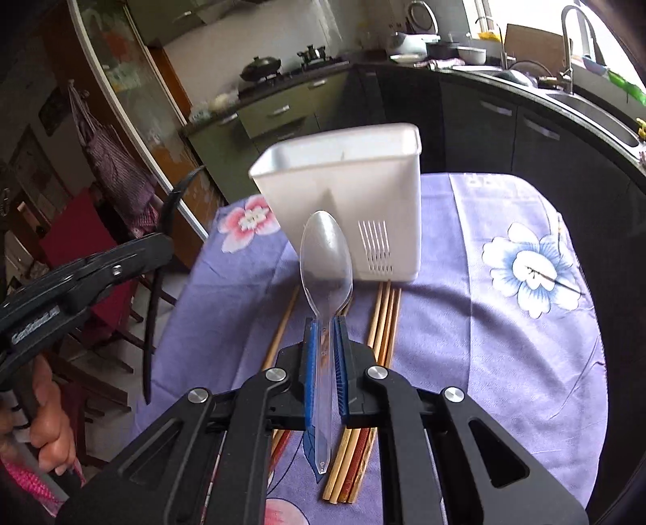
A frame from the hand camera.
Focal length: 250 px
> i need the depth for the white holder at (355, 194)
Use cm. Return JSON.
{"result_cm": 18.9}
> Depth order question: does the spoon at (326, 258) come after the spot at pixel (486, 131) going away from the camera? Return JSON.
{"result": false}
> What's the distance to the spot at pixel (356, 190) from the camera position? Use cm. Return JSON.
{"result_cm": 18.5}
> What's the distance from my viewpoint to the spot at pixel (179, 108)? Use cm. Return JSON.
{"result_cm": 139.9}
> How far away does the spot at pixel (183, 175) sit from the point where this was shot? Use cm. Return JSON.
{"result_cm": 128.7}
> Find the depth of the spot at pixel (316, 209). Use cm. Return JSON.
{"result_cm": 21.4}
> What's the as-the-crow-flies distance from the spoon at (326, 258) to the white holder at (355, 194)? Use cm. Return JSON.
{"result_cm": 8.0}
